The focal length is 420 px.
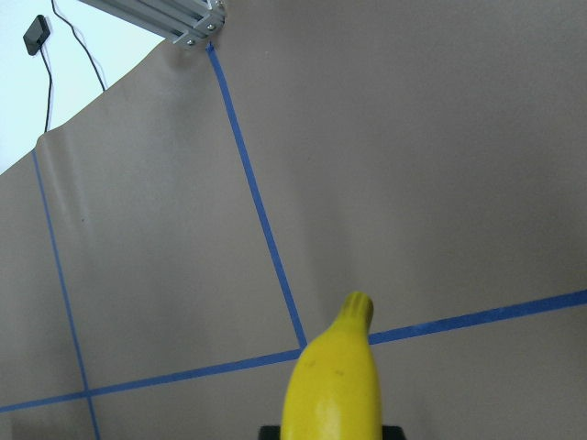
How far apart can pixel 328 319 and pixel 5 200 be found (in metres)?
0.642

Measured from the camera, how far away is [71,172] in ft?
2.081

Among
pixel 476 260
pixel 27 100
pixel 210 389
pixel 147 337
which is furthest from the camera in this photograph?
pixel 27 100

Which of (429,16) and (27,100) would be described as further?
(27,100)

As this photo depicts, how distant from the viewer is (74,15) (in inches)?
31.33

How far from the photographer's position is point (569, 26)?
0.312 metres

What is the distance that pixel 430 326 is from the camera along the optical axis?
1.216ft

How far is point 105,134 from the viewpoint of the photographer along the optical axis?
0.590m

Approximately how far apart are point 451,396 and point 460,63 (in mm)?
282

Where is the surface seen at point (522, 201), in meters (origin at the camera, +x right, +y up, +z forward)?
(0.179, 0.014, 0.332)

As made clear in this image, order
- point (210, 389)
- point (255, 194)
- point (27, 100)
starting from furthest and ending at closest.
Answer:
1. point (27, 100)
2. point (210, 389)
3. point (255, 194)

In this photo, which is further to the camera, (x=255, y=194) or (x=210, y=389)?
(x=210, y=389)

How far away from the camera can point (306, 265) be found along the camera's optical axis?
43.3 centimetres

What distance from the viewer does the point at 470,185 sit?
1.152ft

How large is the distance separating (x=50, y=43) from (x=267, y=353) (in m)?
0.772

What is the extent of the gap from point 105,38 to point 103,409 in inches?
24.28

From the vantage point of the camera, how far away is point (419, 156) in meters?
0.372

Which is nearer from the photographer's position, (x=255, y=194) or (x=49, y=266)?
(x=255, y=194)

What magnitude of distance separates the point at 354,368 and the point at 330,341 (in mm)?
15

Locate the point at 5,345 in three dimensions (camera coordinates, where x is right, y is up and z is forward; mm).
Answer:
(-522, -229, 760)

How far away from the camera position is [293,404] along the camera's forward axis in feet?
0.472

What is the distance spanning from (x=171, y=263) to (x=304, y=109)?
0.258 m

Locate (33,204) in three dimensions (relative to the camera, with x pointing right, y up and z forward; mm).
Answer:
(-428, 23, 693)
